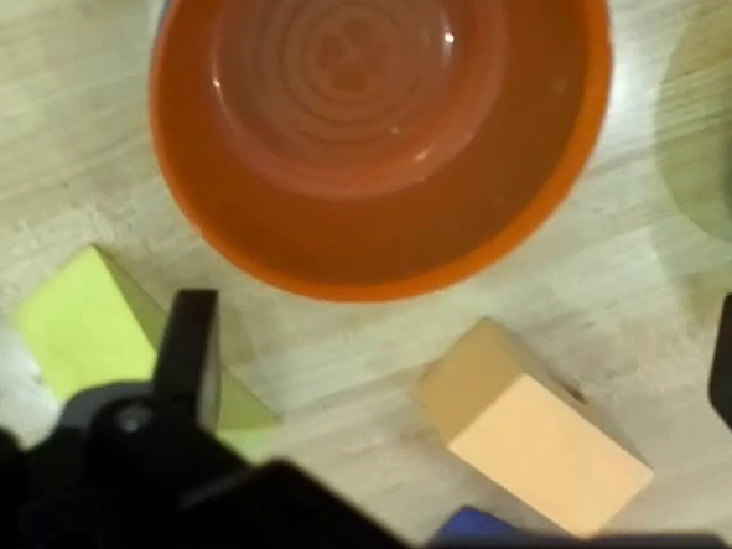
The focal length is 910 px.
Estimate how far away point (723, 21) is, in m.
0.30
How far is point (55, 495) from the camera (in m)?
0.11
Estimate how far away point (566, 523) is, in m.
0.33
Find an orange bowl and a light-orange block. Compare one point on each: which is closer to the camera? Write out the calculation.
Orange bowl: at (363, 65), depth: about 27.7 cm
Light-orange block: at (554, 455), depth: about 31.1 cm
Comparison: 27.7 < 31.1
Closer to the camera: orange bowl
